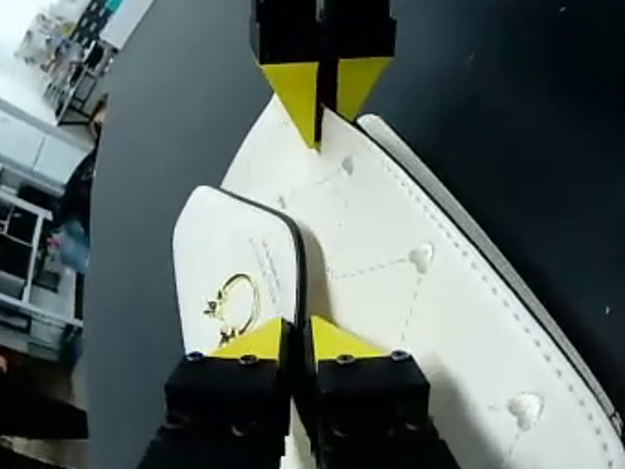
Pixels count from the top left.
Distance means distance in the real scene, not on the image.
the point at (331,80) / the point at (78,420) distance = 218 cm
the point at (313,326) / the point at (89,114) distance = 577 cm
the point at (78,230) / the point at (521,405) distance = 342 cm
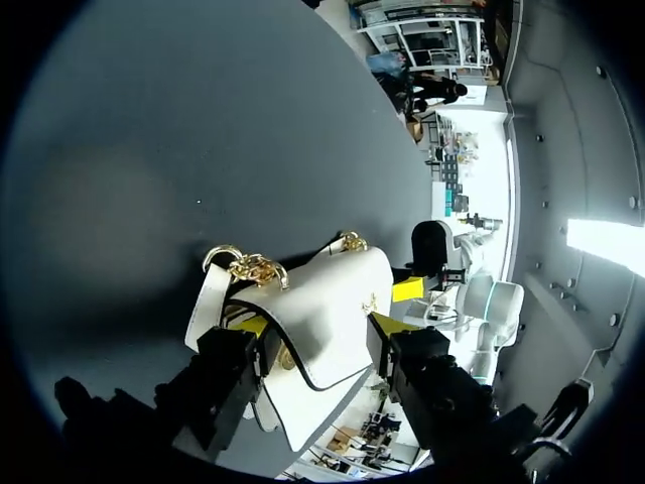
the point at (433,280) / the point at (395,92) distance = 312 cm
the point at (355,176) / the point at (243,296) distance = 23 cm
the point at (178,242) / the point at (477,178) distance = 594 cm
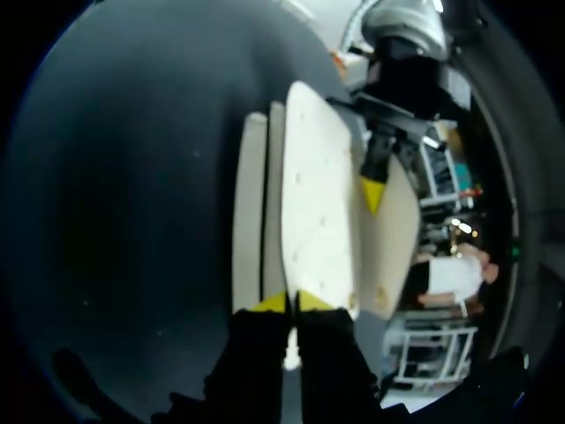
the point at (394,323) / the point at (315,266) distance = 357 cm
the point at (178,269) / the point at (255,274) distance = 6 cm
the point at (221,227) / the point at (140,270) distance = 7 cm
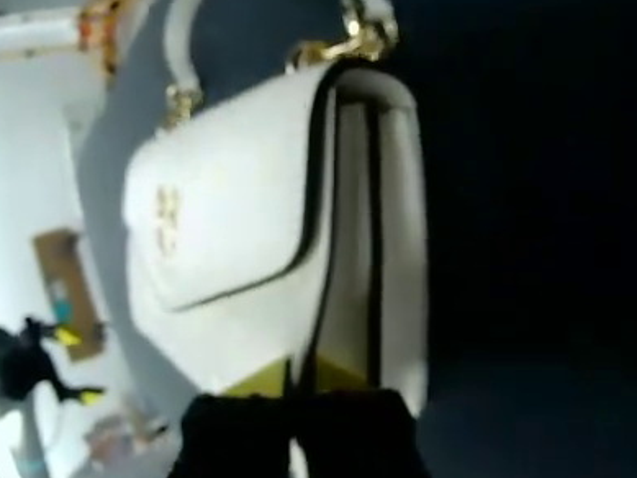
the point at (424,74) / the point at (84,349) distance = 250 cm
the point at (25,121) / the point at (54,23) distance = 101 cm
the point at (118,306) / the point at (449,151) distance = 83 cm
